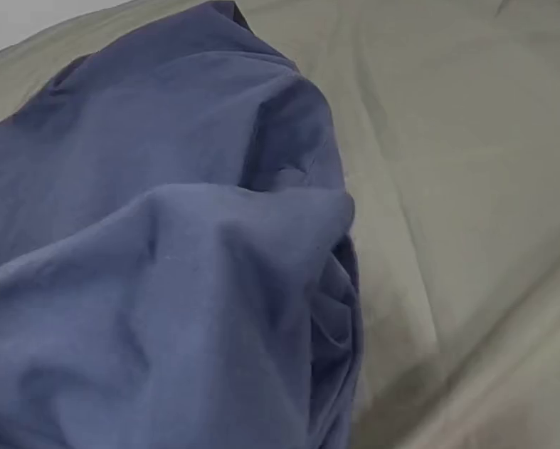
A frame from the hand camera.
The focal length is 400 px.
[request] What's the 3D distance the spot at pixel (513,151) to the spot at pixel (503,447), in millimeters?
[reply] 168 millimeters.
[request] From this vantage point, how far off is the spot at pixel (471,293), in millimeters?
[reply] 152 millimeters.
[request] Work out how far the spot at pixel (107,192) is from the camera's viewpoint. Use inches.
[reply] 8.0 inches.
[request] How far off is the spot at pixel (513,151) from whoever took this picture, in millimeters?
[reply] 213 millimeters.
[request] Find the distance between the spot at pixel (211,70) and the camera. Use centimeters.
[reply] 24.7 centimeters.
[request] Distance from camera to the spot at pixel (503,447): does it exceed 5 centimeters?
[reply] Yes.
